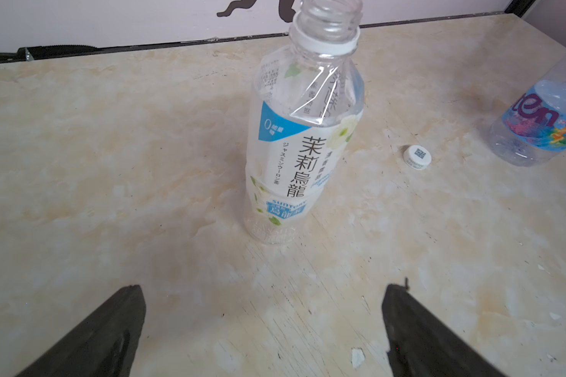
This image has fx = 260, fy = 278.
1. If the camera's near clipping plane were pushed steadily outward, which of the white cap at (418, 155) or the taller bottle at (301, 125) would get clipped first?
the taller bottle
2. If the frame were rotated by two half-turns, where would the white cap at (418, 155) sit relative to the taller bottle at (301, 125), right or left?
right
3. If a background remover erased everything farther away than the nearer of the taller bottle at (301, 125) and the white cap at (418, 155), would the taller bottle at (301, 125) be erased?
no
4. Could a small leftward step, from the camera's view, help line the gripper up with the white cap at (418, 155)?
no
